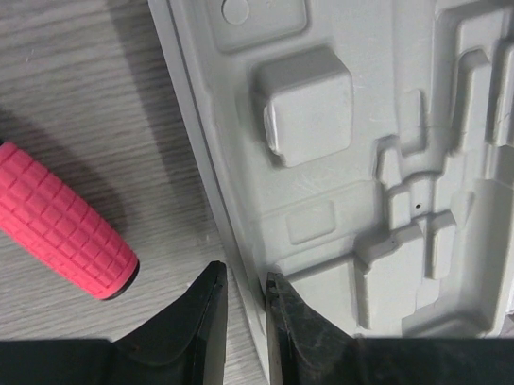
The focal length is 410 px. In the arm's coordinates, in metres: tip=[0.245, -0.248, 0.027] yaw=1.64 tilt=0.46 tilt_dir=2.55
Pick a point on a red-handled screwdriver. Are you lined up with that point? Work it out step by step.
Red-handled screwdriver: at (34, 208)
Where the gripper would land: (244, 277)
Error right in the picture ~ -0.060 m
Error up in the picture ~ 0.039 m
Picture right, in the arm's axes = (cos(yaw), sin(yaw)) = (cos(1.64), sin(1.64)) = (-0.069, 0.998)
Picture up, in the arm's axes = (-sin(yaw), cos(yaw)) = (-0.998, -0.069)
Move = error right * picture right + error up * picture up = -0.060 * (-0.069, 0.998) + 0.039 * (-0.998, -0.069) = (-0.035, -0.063) m
New position = tip + move = (0.245, -0.248) + (-0.035, -0.063) = (0.210, -0.311) m
Distance to move = sqrt((-0.035)**2 + (-0.063)**2) = 0.072 m
Lined up (within 0.02 m)? 0.072 >= 0.02, so no
